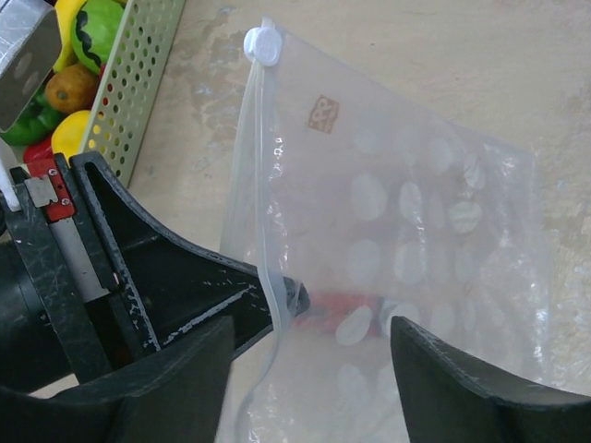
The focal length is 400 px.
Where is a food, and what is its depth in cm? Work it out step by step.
Pixel: (98, 17)
Endpoints: (73, 26), (114, 39)
Apparent span = √((114 − 73)² + (39 − 26)²) = 43 px
True span ≈ 4.4 cm
Depth = focal length × true span ÷ apparent span = 400 × 4.4 ÷ 43 = 40.9 cm
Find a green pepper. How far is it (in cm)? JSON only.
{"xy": [39, 120], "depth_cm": 43.5}
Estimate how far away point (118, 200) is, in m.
0.153
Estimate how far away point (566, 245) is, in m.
0.342
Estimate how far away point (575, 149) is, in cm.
35.5
